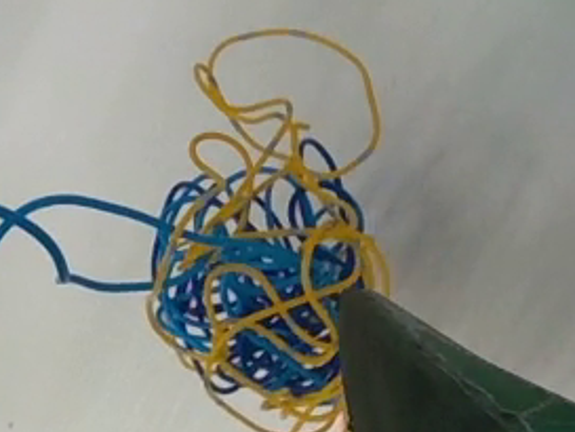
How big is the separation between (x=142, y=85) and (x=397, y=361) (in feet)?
0.865

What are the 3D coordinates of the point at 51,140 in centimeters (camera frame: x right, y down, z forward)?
(-10.3, -3.3, 38.4)

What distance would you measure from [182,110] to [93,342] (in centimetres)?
9.7

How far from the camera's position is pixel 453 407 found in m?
0.100

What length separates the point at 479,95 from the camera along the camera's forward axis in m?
0.296

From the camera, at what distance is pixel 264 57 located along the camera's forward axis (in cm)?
33.7

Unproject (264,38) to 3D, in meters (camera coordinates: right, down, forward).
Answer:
(-0.010, -0.065, 0.339)

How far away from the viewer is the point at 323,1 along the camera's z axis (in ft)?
1.079

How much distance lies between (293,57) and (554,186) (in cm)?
10.2

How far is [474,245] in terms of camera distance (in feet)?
0.942

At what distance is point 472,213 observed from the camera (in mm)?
290

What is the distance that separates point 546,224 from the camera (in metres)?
0.279

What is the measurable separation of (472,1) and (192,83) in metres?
0.111

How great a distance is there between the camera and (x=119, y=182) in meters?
0.361

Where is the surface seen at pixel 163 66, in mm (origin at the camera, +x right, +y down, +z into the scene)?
(-50, -60, 360)

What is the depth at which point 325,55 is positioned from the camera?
0.325 m

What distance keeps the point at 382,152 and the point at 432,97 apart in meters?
0.023
